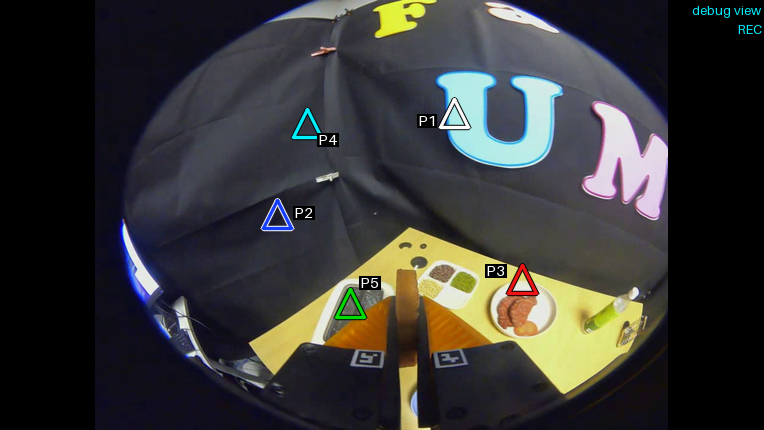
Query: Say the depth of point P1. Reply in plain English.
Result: Roughly 0.454 meters from the viewpoint.
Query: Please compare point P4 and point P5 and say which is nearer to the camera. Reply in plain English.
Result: Should be point P5.
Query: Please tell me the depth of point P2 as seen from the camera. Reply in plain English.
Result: Estimated at 0.693 meters.
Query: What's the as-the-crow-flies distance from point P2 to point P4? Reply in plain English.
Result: It's about 0.427 meters.
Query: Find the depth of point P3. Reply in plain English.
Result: Maybe 0.446 meters.
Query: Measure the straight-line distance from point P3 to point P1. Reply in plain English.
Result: Close to 0.601 meters.
